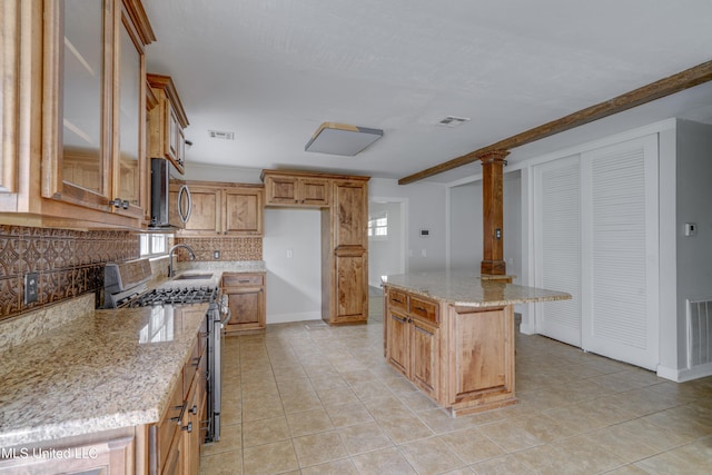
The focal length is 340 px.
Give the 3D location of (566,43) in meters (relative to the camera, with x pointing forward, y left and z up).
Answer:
(1.87, -1.16, 1.07)

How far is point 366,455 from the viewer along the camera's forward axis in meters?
1.98

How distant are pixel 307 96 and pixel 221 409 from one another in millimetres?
2409

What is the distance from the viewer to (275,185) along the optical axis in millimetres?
4562

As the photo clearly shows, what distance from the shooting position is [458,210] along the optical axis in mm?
6227

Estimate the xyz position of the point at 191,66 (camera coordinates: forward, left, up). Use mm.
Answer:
(2092, 1014, 1058)

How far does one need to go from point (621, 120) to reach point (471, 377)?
263 centimetres

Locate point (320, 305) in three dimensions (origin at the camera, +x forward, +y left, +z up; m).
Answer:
(5.36, 0.55, -1.07)

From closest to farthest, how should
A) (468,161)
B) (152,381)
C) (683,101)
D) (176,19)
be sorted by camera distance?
(152,381) < (176,19) < (683,101) < (468,161)

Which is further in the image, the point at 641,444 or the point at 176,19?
the point at 641,444

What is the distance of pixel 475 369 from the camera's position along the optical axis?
8.03 feet

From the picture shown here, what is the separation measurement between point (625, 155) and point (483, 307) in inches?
94.8

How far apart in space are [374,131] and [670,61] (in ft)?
6.76

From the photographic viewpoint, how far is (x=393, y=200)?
5.77 metres

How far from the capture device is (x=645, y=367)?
3.23m

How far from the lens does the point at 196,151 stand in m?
4.05

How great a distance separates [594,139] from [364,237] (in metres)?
2.97

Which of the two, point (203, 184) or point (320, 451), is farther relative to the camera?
point (203, 184)

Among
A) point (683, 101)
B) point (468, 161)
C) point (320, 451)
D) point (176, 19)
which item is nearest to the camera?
point (176, 19)

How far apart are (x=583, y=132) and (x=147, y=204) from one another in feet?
12.6

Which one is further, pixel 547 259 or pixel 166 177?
pixel 547 259

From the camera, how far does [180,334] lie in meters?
1.35

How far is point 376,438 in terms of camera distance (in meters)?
2.14
